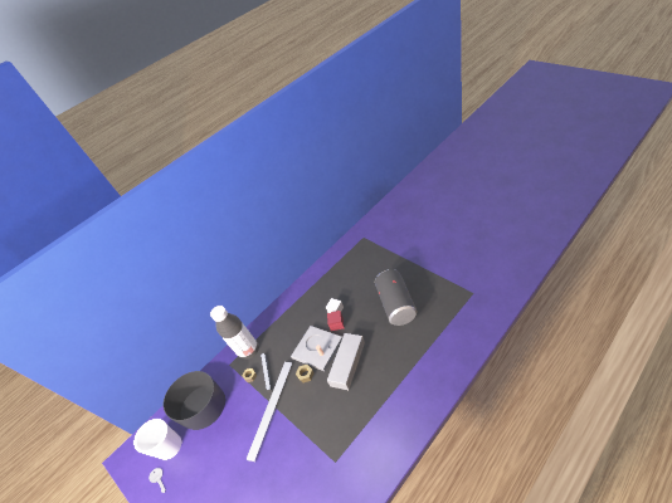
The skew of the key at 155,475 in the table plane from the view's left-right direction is 36°.
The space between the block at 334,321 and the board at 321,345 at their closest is 1.0 cm.
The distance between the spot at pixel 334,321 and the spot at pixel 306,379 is 14.3 cm.
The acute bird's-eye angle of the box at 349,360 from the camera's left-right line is 70°.
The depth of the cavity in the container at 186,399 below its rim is 6.0 cm.
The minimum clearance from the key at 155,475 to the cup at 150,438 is 1.7 cm.
